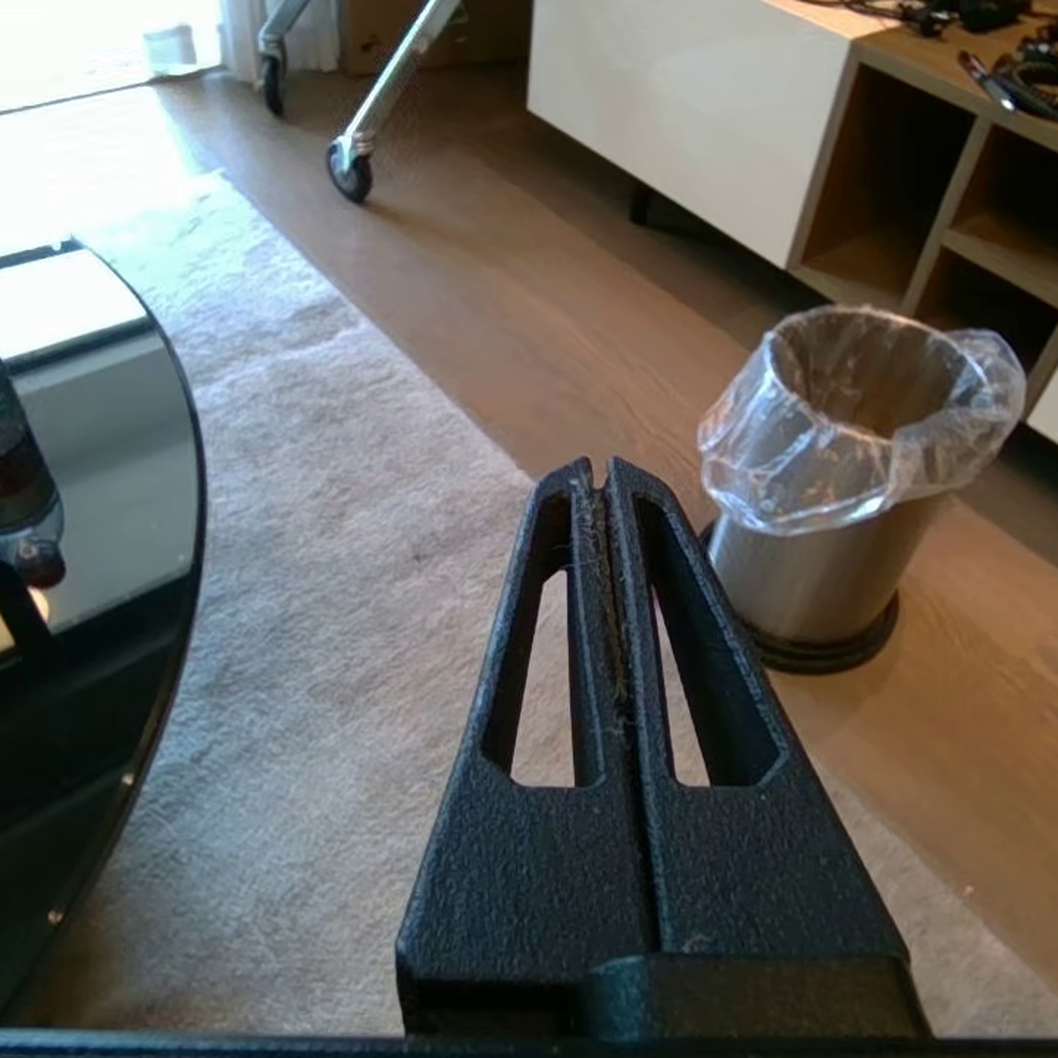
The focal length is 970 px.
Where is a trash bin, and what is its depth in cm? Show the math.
Position in the image: (917, 387)
Edge pixels: (718, 401), (928, 526)
Span in the image = sqrt((928 - 718)^2 + (526 - 401)^2) = 244 px
Real span: about 21.9 cm
Distance = focal length * real span / span in the image = 970 * 21.9 / 244 = 87.1 cm
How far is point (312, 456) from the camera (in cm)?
118.0
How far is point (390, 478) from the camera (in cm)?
115.8
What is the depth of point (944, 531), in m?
1.147
